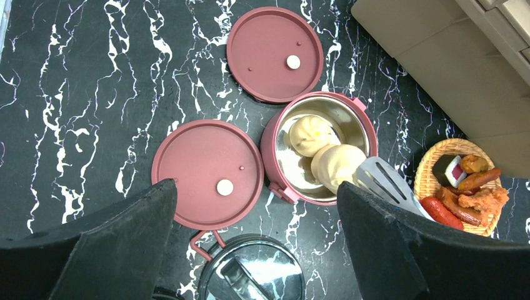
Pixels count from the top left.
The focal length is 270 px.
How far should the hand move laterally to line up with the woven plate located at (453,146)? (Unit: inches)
right: 12.8 in
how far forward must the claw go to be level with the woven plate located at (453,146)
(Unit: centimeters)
21.1 cm
